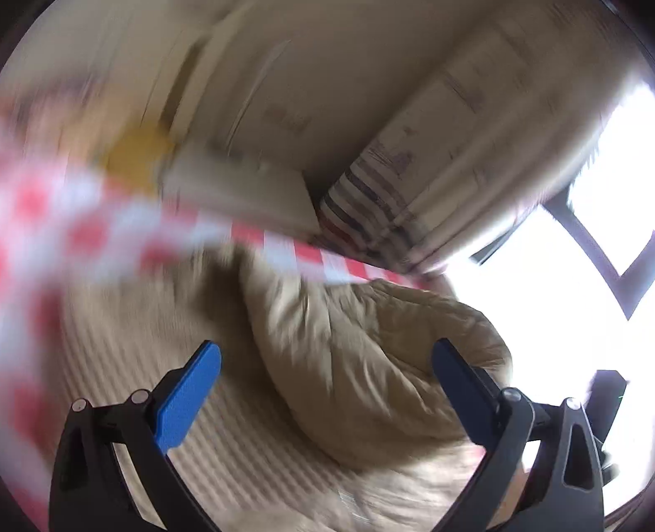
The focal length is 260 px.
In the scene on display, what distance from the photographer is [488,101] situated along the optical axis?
0.66 m

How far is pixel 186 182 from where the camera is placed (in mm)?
628

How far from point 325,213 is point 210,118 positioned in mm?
598

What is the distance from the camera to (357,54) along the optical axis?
2.416ft

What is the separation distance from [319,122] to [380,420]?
1.04m

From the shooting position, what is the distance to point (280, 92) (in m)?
0.80

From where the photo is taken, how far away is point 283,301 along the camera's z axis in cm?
26.5

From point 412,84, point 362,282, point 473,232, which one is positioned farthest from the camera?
point 412,84

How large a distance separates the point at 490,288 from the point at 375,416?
0.98m

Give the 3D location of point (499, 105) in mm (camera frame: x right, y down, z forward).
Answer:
(598, -566, 614)

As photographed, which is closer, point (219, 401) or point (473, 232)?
point (219, 401)

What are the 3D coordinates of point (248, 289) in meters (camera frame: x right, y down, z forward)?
(-0.086, 0.025, 0.269)

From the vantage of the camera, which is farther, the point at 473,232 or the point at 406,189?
the point at 406,189

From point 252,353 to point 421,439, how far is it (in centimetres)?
19.3

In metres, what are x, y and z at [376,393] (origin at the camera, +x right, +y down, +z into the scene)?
(0.043, 0.112, 0.203)

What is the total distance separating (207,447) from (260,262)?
0.691 ft

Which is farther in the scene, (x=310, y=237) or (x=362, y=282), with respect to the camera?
(x=310, y=237)

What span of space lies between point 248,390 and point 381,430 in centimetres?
13.3

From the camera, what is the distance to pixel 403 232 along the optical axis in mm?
823

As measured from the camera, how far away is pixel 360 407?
0.20 meters

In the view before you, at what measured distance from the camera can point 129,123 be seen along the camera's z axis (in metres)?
0.56

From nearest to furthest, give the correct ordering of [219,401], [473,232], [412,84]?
[219,401]
[473,232]
[412,84]

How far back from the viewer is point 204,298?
266mm
